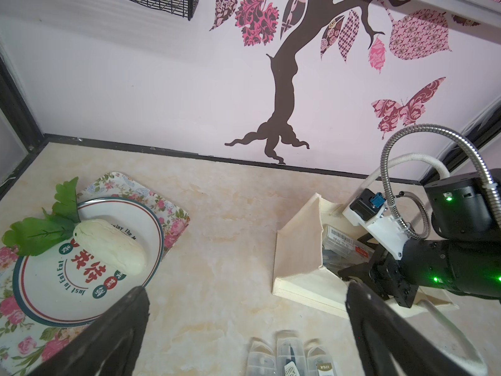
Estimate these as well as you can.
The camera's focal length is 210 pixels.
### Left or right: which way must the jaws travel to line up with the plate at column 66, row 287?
Left.

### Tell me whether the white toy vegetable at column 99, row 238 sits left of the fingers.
Yes.

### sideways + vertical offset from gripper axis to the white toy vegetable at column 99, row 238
22.2 cm left, then 13.1 cm down.

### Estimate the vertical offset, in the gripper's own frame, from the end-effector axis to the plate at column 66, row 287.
18.5 cm down.

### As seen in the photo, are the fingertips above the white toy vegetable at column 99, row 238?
No.

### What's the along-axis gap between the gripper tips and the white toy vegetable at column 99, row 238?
18.7 cm.

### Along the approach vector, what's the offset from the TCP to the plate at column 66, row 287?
14.8 cm.

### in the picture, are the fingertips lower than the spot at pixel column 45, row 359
No.

